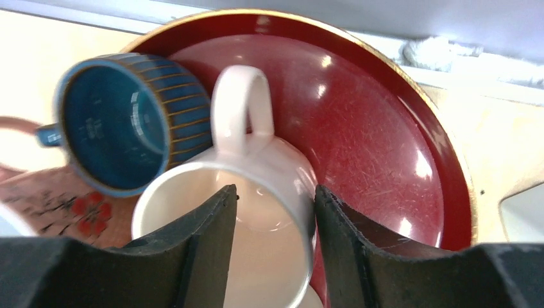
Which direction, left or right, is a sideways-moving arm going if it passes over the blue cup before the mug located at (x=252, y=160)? right
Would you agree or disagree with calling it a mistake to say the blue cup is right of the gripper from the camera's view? agree
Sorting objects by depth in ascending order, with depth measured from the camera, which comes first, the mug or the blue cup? the mug
